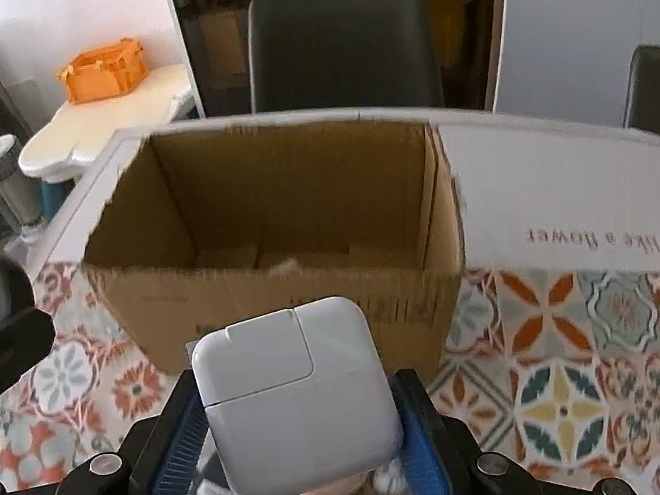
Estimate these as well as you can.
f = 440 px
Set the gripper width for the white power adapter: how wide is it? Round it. Just about 4cm.
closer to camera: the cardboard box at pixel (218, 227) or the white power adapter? Should be the white power adapter.
